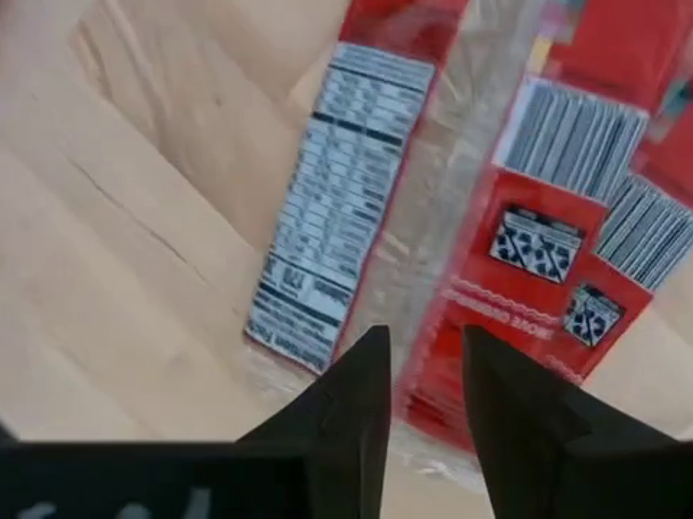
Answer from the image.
Compute the depth difference, the point at <497, 348> minus the point at <334, 402>. [cm] 2.1 cm
